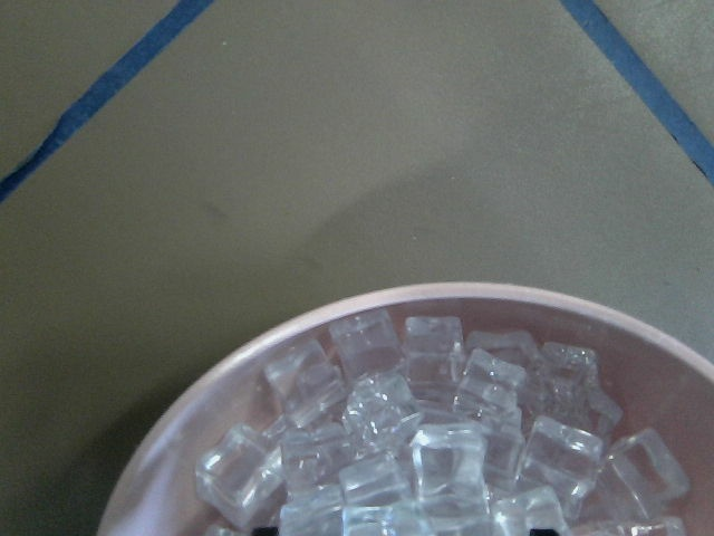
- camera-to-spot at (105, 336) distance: 230 mm.
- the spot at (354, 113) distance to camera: 218 mm.
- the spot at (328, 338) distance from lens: 179 mm.
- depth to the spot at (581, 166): 218 mm.
